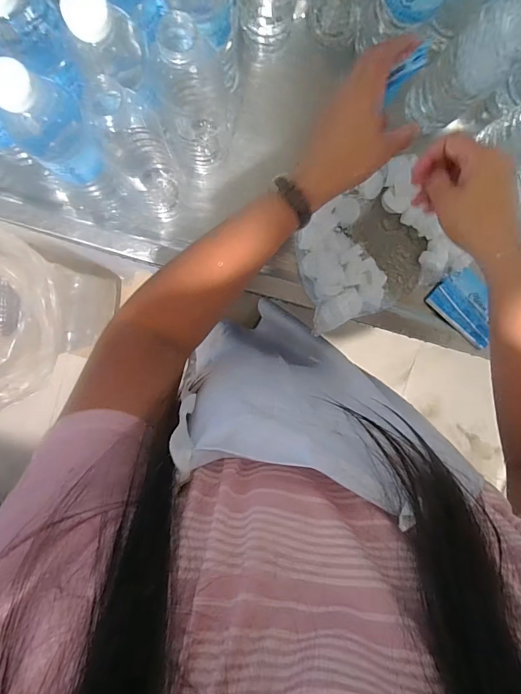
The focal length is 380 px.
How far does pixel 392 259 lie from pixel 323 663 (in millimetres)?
436

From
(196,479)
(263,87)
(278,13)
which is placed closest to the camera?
(196,479)

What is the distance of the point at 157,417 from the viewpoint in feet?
0.865

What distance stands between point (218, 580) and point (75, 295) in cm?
98.0

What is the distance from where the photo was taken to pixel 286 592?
172 millimetres

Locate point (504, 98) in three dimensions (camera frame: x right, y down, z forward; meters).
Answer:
(0.284, -0.289, 0.443)

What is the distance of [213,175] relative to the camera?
479 mm

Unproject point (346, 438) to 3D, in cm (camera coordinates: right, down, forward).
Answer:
(5.8, 6.2, 25.6)

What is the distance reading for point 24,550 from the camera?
6.80 inches

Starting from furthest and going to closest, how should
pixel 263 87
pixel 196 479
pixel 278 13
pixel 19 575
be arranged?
pixel 263 87, pixel 278 13, pixel 196 479, pixel 19 575

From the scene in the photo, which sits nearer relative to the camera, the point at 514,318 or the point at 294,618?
the point at 294,618

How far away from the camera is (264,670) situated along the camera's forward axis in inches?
5.92

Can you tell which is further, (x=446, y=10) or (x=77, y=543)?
(x=446, y=10)

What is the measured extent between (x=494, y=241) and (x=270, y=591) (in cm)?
30.9

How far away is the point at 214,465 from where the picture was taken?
9.12 inches

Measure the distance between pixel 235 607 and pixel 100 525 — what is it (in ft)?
0.247

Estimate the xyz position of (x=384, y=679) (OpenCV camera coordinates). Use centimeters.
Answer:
(5.0, 13.3, 15.2)

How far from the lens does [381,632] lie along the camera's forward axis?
0.547ft

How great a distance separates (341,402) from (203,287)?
16.1 centimetres

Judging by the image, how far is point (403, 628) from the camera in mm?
169

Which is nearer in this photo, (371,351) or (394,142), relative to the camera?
(394,142)

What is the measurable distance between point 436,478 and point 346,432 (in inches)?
2.49

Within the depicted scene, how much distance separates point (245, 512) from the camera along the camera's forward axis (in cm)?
20.3
